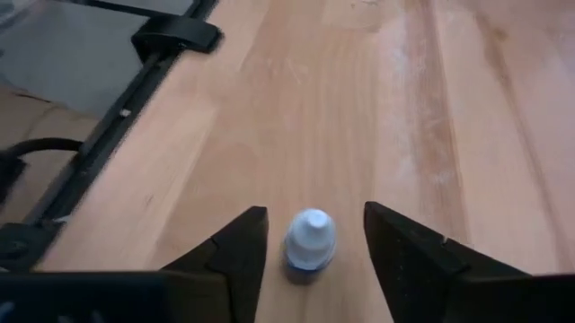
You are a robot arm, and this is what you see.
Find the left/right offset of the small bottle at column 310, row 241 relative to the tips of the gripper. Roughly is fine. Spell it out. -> four millimetres left
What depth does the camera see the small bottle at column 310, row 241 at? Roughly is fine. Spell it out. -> eighty-eight millimetres
